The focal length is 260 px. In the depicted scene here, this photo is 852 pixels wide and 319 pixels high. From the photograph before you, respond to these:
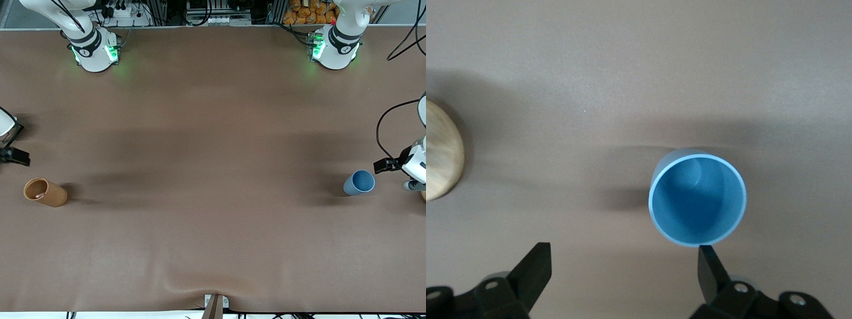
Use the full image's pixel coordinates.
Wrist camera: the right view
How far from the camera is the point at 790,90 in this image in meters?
0.282

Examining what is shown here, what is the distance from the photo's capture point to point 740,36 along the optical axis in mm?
271

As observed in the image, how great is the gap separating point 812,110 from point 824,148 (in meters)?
0.048

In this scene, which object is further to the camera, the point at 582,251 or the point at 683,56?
the point at 582,251

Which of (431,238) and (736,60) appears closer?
(736,60)

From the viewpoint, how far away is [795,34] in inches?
10.61

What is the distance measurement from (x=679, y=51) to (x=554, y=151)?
0.589 feet

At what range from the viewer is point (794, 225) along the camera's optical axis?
1.033ft

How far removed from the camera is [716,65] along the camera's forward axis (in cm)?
27.7

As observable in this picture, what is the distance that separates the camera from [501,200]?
0.315 m

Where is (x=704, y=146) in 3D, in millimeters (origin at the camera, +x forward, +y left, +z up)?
(296, -73, 19)

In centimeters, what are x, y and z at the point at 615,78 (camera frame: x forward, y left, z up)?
(28.2, 2.7, 9.2)

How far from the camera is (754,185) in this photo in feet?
1.001

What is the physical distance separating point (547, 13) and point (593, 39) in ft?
0.180

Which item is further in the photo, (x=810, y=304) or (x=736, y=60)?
(x=736, y=60)

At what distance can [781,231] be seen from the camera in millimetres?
317

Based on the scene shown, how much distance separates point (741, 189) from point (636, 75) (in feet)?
0.536
